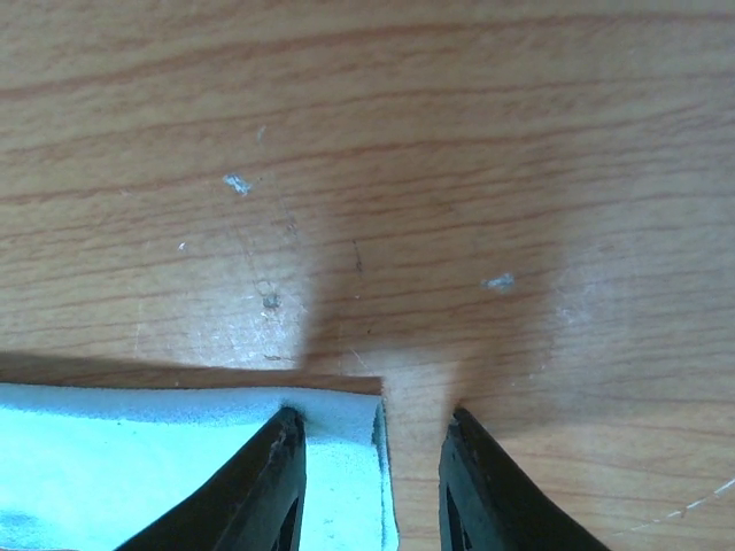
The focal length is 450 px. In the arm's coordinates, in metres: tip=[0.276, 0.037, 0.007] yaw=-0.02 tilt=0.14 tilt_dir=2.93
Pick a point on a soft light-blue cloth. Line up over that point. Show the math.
Soft light-blue cloth: at (98, 462)
Spot straight below the gripper: (374, 426)
Offset right in the picture ≈ -0.069 m
Offset up in the picture ≈ -0.017 m
Picture right, in the arm's axes = (cos(yaw), sin(yaw)) = (cos(-0.02), sin(-0.02)) = (1.000, -0.020)
Picture up, in the arm's axes = (-sin(yaw), cos(yaw)) = (0.020, 1.000)
Move = offset right × picture right + offset up × picture up = -0.069 × (1.000, -0.020) + (-0.017) × (0.020, 1.000) = (-0.069, -0.016) m
New position = tip + move = (0.276, 0.037) + (-0.069, -0.016) = (0.207, 0.021) m
Distance to move = √((-0.069)² + (-0.016)²) = 0.071 m
Lined up already (within 0.02 m)? 0.071 ≥ 0.02, so no
